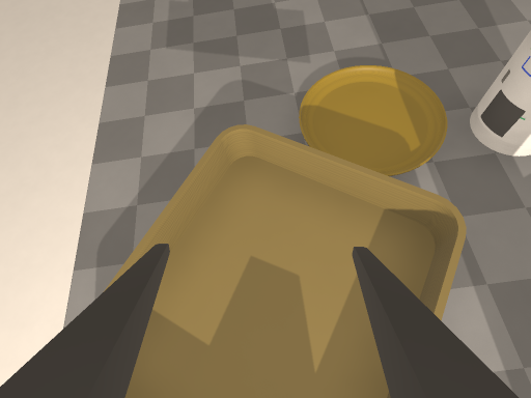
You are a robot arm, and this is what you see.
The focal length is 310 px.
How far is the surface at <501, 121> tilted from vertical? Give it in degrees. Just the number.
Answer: 0
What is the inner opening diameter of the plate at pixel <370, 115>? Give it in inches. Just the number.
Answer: 5.5
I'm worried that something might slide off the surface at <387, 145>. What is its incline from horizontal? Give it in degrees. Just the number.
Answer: 0
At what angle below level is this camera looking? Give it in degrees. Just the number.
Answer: 63
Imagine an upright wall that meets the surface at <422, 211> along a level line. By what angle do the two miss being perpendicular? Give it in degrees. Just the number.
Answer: 90
